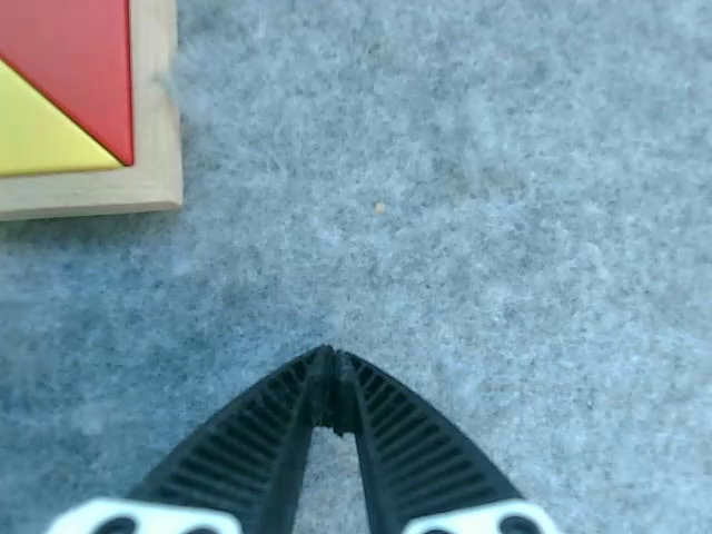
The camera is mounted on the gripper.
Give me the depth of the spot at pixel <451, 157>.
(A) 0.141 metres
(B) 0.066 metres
A
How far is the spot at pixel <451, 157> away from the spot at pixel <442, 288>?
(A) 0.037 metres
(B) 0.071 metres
A
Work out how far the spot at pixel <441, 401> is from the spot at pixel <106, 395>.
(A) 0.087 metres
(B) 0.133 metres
A
